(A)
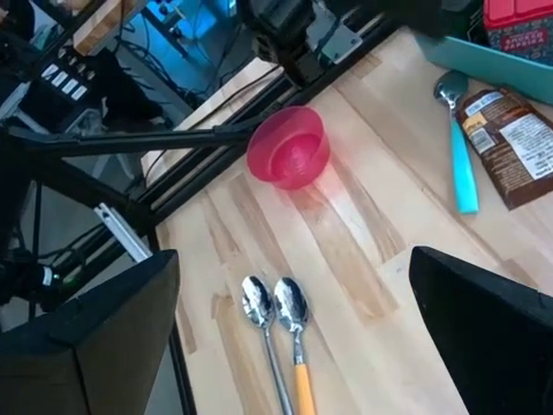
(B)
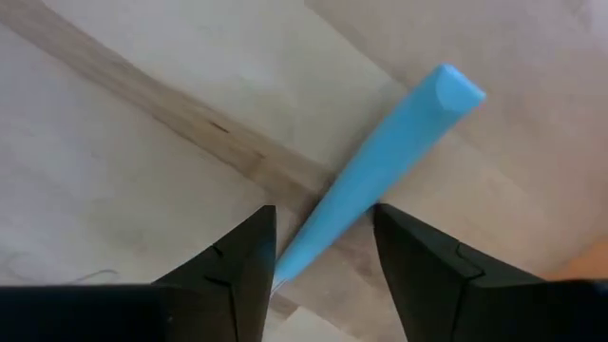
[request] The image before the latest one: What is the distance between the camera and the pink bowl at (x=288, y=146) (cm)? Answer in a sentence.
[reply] The depth is 54.8 cm.
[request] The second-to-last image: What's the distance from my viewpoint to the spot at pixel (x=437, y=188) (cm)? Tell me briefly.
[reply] About 41.5 cm.
